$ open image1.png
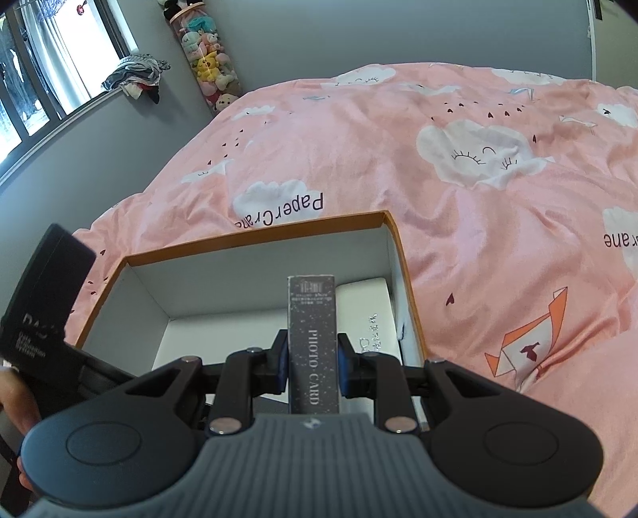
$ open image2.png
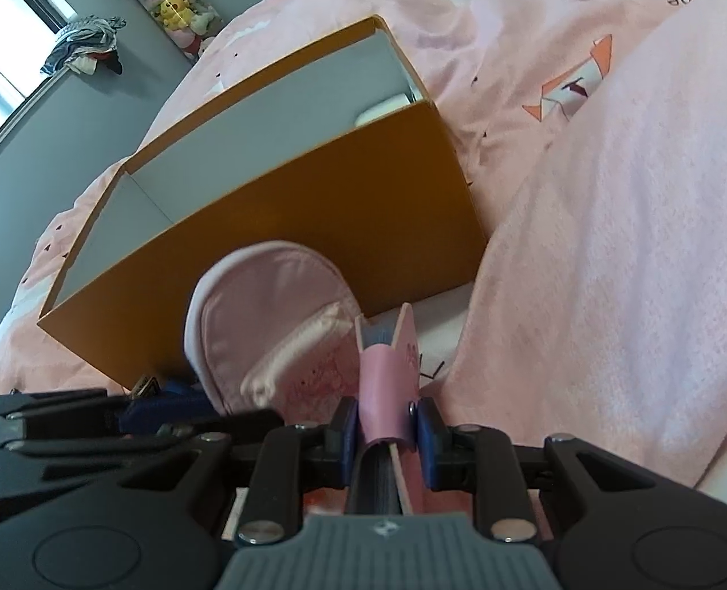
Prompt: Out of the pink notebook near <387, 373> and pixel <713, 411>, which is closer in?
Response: pixel <713, 411>

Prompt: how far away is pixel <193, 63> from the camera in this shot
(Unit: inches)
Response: 73.6

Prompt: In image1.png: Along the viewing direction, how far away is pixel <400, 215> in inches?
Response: 13.4

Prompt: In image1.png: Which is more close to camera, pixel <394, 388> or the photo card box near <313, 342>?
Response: pixel <394, 388>

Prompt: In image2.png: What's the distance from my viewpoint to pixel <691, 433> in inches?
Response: 3.6

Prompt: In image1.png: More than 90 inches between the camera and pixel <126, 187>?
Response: no

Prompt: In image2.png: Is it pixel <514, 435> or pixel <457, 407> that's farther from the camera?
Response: pixel <457, 407>

